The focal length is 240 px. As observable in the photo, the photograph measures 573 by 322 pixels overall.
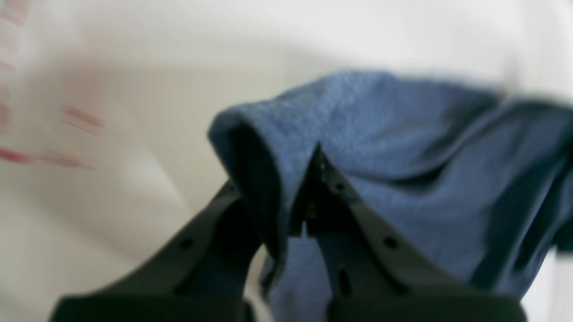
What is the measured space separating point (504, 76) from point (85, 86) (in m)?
0.489

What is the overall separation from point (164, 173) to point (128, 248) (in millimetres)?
72

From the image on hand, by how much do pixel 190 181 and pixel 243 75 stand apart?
12.3cm

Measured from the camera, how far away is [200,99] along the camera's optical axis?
0.247m

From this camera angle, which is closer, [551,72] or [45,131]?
[45,131]

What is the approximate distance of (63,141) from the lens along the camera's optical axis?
21.5 centimetres

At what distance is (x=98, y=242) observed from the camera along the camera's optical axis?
212mm

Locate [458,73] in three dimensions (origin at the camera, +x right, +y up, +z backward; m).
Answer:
(0.213, 0.115, -0.308)

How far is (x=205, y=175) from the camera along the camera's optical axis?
0.776ft

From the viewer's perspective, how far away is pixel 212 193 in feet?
0.771

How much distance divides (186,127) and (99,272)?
148 mm

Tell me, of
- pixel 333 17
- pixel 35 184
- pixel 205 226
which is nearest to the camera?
pixel 205 226

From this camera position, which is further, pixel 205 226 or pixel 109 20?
pixel 109 20

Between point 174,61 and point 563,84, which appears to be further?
point 563,84

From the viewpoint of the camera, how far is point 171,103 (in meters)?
0.241

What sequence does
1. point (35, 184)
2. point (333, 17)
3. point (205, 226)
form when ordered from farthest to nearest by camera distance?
1. point (333, 17)
2. point (35, 184)
3. point (205, 226)

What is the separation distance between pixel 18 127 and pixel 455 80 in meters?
0.457

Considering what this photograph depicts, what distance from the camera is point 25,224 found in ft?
0.666

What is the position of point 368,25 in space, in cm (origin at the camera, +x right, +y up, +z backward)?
(9.5, 16.9, -29.7)

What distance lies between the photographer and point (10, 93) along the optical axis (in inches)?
8.22

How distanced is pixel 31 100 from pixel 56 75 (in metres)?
0.030

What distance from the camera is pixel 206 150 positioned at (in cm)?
24.1

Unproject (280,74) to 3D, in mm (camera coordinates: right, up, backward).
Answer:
(-12, 98, -267)
